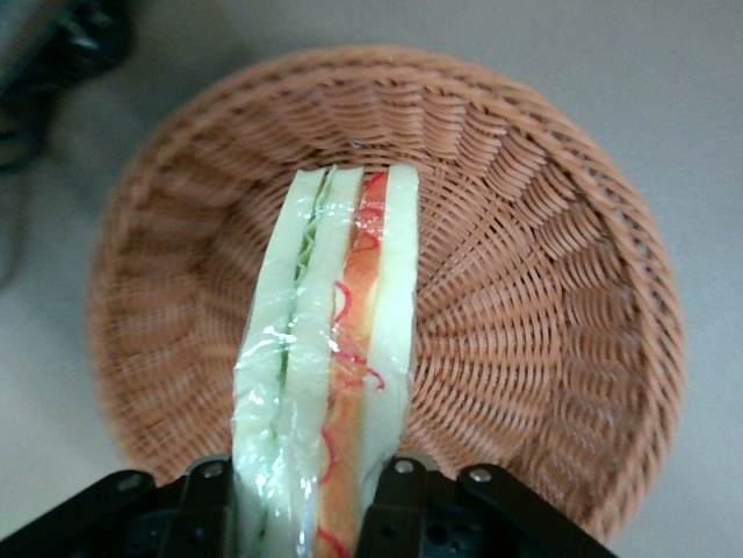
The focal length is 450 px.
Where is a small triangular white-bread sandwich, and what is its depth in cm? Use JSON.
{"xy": [323, 369], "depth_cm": 13.2}
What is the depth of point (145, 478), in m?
0.107
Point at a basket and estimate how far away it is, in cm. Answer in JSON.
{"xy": [550, 340], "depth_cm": 23.2}
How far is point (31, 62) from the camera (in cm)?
22.0
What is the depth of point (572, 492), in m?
0.220
